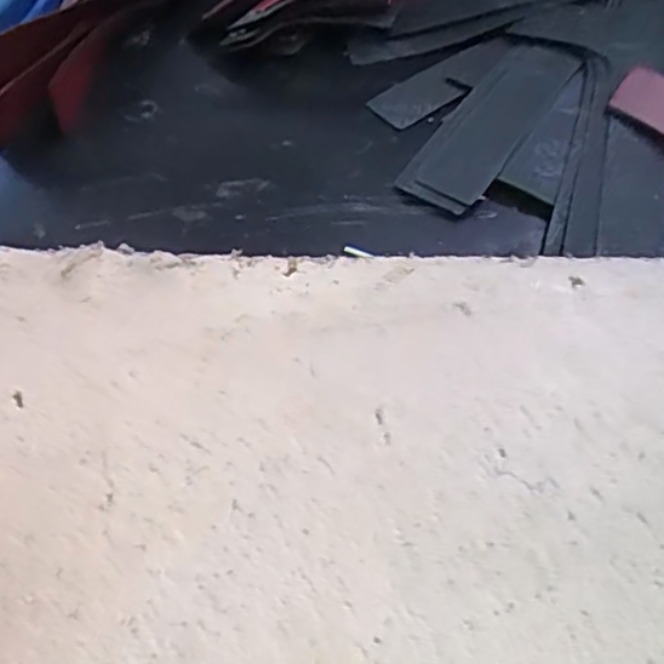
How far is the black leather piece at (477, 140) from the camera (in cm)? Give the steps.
Opposite edges: (553, 48), (430, 204)
Real span ≈ 8.1 cm
Span in the image = sqrt((553 - 430)^2 + (204 - 48)^2) = 199 px
Focal length ≈ 710 px
Distance = focal length * real span / span in the image = 710 * 8.1 / 199 = 28.9 cm
